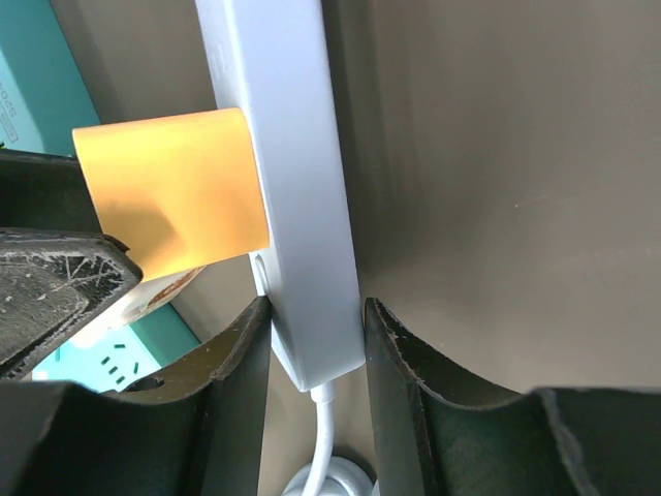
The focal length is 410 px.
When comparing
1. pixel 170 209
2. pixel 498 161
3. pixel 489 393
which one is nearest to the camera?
pixel 489 393

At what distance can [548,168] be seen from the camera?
121 millimetres

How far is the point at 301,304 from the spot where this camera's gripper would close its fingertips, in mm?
24

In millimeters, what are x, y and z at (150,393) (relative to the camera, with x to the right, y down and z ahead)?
(-30, 24, 67)

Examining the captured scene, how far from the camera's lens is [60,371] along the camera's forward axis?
22.3 centimetres

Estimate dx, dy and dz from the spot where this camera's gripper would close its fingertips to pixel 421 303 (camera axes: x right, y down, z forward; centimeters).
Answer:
(3.9, 0.0, 0.5)

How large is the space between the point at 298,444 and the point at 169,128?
0.577 ft

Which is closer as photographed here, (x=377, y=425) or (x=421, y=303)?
(x=377, y=425)

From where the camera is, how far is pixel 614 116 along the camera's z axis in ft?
0.36

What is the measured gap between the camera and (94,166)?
98 mm

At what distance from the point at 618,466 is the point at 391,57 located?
0.417 feet

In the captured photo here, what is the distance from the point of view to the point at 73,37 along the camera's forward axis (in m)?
0.19

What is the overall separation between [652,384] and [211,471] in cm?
13.8

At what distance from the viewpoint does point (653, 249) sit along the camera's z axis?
4.56 inches

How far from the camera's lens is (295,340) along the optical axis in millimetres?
129

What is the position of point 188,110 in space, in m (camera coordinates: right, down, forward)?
(-0.061, -0.061, 0.173)

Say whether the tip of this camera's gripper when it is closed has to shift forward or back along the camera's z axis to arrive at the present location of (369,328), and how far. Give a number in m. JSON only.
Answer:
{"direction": "back", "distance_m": 0.020}

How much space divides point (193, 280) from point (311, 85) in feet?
0.43

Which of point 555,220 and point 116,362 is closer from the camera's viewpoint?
point 555,220

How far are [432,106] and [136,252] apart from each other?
0.324 feet

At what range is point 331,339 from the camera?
134 millimetres

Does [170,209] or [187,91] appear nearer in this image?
[170,209]

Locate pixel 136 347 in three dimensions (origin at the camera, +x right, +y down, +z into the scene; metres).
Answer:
(-0.093, 0.046, 0.193)

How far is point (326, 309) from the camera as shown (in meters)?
0.13

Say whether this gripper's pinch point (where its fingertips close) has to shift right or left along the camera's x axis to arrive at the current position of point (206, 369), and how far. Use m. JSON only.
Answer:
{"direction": "left", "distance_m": 0.022}

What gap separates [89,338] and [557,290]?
17.6cm

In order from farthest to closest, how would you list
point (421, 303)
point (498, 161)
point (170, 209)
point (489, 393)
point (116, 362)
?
point (116, 362) → point (421, 303) → point (498, 161) → point (170, 209) → point (489, 393)
